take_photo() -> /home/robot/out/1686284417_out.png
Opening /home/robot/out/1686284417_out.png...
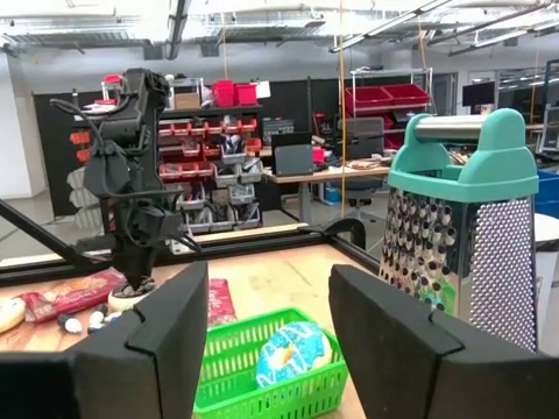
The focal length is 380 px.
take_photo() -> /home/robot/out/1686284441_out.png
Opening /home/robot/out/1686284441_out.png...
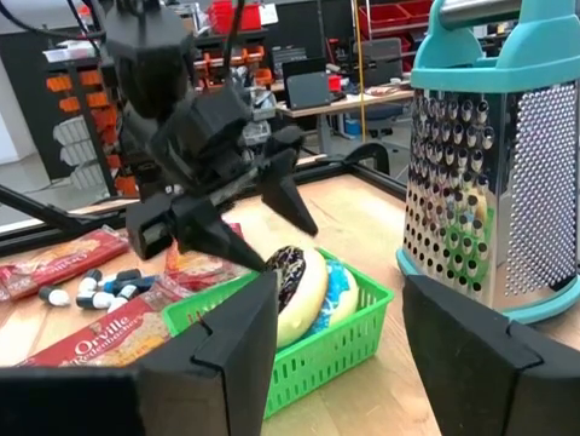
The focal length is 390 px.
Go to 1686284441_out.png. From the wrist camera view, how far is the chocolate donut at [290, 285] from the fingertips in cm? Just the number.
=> 17.4
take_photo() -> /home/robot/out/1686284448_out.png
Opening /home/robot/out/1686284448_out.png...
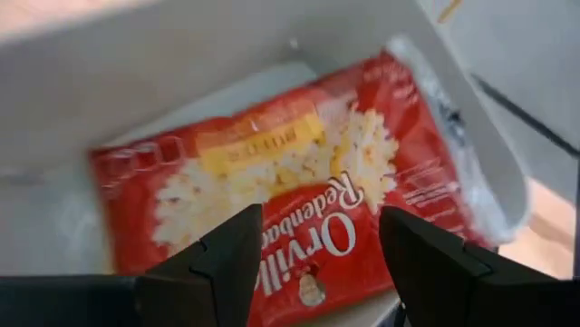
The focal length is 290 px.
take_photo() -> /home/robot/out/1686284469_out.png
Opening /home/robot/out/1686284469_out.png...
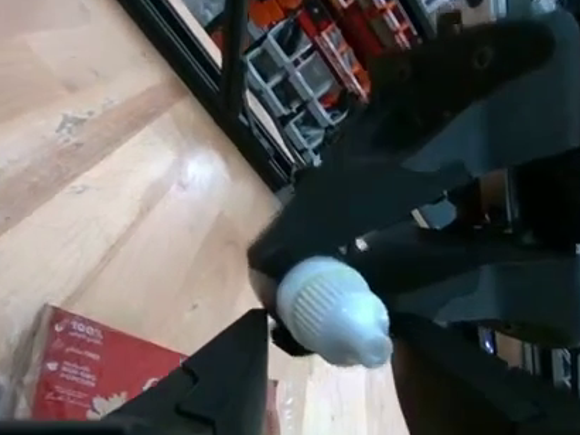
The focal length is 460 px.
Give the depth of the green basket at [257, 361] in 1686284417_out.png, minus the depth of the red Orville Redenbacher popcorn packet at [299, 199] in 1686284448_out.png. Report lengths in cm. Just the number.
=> 24.2
